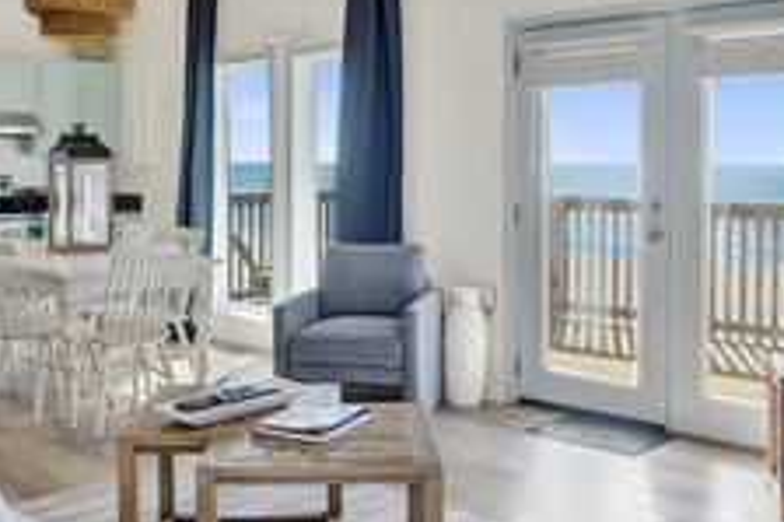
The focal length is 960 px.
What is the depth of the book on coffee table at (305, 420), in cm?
285.0
